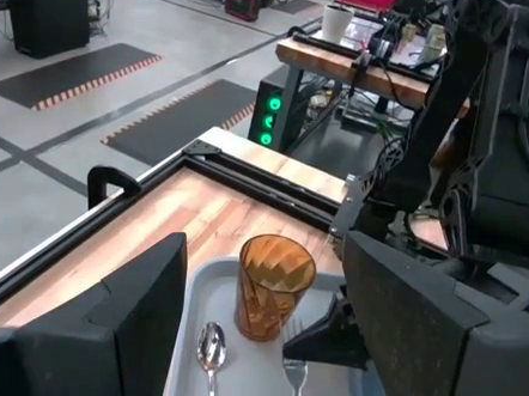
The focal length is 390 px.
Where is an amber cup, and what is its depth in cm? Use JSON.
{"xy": [278, 269], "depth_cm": 48.0}
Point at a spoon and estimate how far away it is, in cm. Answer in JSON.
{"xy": [212, 349], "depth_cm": 47.1}
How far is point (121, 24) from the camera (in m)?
4.309
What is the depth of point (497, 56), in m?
0.372
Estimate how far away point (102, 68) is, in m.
3.286
